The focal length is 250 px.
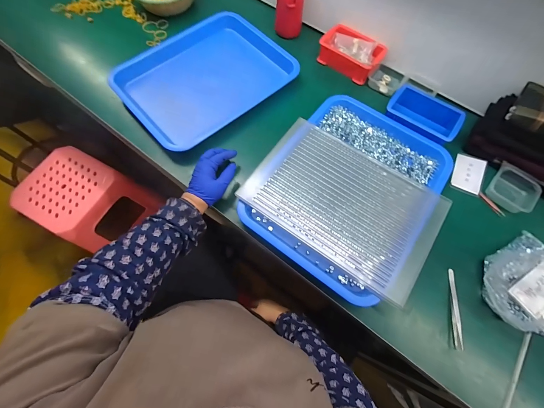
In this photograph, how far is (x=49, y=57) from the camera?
3.019 ft

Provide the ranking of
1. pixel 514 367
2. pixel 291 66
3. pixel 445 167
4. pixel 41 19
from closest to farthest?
pixel 514 367 → pixel 445 167 → pixel 291 66 → pixel 41 19

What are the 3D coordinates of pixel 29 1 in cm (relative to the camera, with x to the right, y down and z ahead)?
(-79.2, -66.1, 81.4)

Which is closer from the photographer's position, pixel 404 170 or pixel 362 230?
pixel 362 230

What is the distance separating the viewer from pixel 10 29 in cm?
81.7

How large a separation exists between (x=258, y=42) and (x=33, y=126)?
129.0 cm

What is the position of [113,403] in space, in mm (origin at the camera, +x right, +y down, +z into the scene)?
(-121, 153, 191)

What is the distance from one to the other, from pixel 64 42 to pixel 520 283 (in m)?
1.484

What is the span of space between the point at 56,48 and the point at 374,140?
1172 millimetres

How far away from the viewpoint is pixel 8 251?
135.5 cm

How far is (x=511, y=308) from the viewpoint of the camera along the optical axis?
0.415m

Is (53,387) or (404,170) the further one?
(404,170)

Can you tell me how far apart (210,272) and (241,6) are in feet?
2.499

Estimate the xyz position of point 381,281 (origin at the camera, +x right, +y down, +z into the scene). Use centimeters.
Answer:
(18.2, 12.9, 41.4)

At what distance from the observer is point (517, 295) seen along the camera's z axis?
412 millimetres

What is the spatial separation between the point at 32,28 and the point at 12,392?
117.9 centimetres

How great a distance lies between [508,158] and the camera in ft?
1.682

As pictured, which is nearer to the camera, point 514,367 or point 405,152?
point 514,367

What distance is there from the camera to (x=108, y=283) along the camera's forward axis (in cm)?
32.4

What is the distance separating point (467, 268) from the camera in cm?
45.8

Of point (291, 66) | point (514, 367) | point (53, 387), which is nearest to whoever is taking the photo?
point (53, 387)

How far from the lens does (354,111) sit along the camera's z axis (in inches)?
22.87

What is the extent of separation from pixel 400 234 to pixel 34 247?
1855mm
